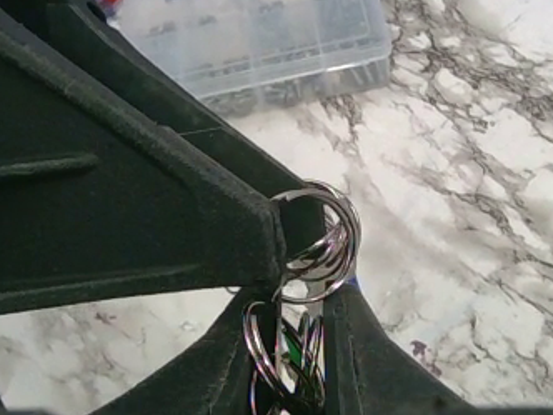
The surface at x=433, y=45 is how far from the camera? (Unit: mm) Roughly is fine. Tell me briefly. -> Depth: 499 mm.
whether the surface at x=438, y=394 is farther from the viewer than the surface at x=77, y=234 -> No.
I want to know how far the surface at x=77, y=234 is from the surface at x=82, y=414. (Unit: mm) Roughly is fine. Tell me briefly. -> Somewhere around 309 mm.
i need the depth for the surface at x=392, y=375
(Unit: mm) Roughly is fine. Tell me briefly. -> Roughly 87 mm from the viewpoint.
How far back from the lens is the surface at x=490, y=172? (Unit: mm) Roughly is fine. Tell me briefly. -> Somewhere near 421 mm.
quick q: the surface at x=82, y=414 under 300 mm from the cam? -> No.
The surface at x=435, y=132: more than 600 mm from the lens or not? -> No.
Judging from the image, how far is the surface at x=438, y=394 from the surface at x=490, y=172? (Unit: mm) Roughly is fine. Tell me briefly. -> About 365 mm apart.
